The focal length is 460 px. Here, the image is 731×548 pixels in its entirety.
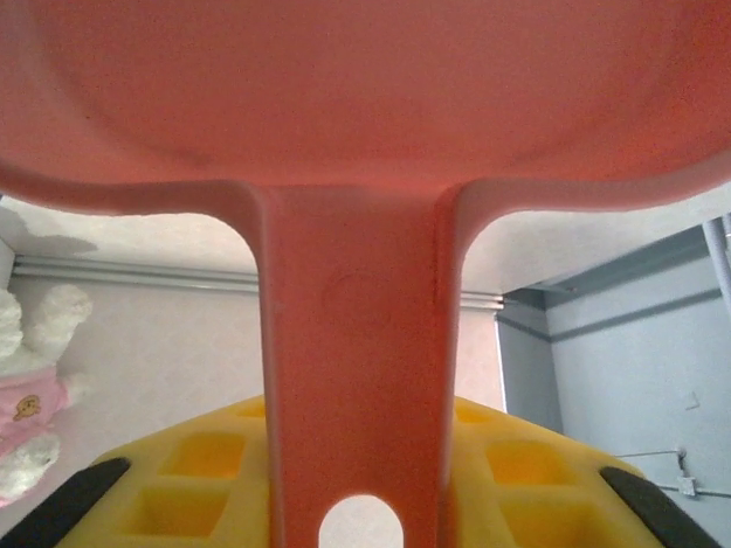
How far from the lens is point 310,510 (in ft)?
0.207

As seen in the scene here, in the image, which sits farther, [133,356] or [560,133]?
[133,356]

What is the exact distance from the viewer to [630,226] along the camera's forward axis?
0.697 meters

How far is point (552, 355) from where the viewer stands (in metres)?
2.992

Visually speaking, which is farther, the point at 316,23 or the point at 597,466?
the point at 316,23

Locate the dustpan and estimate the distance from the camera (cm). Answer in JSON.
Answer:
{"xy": [363, 111], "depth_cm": 8.8}

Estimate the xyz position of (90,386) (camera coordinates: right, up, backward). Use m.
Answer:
(-0.453, -0.185, -0.744)

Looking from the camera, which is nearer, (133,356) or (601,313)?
(133,356)

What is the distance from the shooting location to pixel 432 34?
0.086 meters

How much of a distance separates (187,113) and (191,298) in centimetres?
81.5

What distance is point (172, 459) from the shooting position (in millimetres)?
66

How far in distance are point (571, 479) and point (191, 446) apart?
0.056m

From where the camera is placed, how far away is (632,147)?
81 millimetres

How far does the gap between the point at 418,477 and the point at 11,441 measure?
29.73 inches

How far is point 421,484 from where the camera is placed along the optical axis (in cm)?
6.6

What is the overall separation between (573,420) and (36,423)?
3025mm

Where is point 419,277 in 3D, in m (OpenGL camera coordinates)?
(0.007, 0.000, -0.059)

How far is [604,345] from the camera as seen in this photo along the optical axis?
2.831 meters
